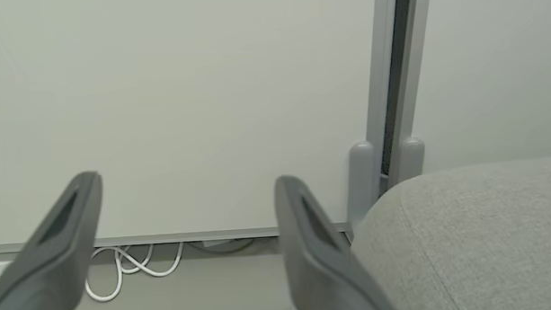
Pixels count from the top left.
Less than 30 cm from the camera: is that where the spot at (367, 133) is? no
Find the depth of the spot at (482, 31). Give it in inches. about 27.9 in
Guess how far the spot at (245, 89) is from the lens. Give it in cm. about 70.6 cm
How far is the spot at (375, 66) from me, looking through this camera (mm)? about 716 mm
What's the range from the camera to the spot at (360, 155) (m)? about 0.780 m
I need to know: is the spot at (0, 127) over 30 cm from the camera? yes
